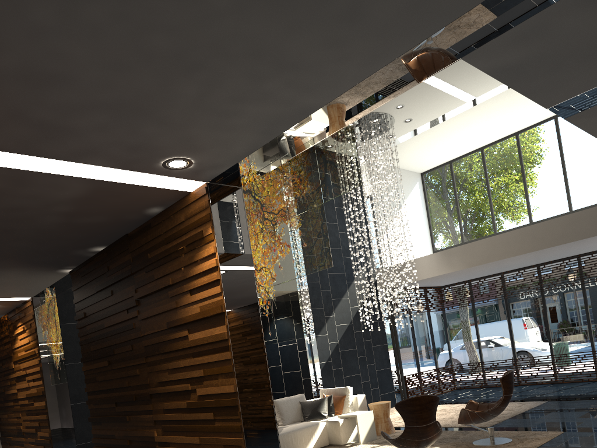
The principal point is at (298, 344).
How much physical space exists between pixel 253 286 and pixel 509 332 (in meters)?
10.2

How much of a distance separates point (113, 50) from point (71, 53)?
164mm

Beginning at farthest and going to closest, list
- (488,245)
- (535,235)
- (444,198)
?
(444,198)
(488,245)
(535,235)

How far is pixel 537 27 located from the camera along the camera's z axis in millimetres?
2269

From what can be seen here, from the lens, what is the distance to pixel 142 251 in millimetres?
4316

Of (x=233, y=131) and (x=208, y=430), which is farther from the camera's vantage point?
(x=208, y=430)

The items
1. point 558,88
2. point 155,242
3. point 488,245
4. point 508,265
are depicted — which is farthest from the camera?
point 508,265

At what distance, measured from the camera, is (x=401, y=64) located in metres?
2.41

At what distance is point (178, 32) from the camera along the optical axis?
195cm

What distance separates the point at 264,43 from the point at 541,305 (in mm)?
11248

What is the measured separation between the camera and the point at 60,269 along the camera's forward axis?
17.7 feet

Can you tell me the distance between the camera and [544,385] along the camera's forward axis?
38.2 feet

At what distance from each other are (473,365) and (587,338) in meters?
2.75

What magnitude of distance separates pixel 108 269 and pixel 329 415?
4.59m

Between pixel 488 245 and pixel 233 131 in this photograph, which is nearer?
pixel 233 131

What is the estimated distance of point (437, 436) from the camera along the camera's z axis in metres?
5.30

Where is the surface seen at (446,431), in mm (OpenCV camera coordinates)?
(2296, 1343, 7809)

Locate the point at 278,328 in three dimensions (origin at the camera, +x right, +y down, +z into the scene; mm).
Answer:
(-200, -166, 5001)

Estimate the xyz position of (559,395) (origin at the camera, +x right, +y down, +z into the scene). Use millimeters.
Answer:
(5108, 986, 9843)

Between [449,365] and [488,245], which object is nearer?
[488,245]

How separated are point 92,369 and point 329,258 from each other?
2824 mm

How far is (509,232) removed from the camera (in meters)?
9.79

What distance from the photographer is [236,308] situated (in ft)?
11.8
